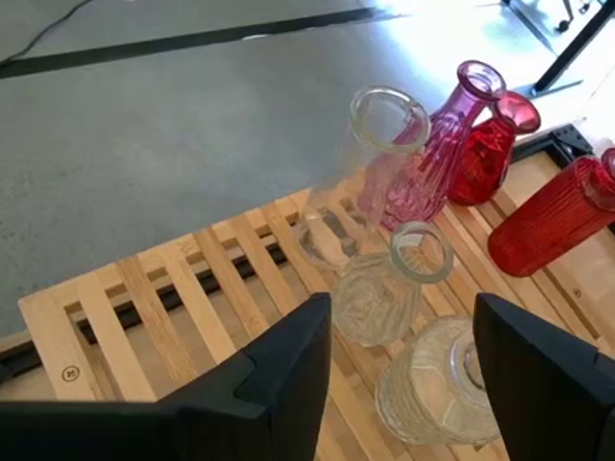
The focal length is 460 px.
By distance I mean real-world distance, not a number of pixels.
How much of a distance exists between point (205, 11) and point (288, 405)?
226.1cm

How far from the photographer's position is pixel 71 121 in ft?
5.257

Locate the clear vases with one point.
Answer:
(390, 291)

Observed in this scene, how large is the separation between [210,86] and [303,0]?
80.7 centimetres

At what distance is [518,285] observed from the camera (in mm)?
390

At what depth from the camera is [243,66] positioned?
193.9 cm

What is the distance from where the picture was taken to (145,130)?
1660 millimetres

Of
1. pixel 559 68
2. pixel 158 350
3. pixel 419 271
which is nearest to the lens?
pixel 419 271

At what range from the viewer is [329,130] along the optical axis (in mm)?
1885

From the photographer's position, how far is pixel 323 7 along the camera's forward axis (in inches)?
90.03

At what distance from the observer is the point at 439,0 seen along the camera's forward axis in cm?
257.8

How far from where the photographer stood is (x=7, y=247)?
1.347 m

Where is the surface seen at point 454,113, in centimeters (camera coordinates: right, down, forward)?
(9.9, -7.9, 29.7)

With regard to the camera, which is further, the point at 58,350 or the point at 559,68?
the point at 559,68

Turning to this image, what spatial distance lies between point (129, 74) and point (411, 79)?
1.241 m

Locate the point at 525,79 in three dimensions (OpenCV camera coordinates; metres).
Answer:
(1.214, -0.843, 2.416)

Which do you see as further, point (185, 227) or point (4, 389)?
point (185, 227)

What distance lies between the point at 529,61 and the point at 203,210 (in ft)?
6.889
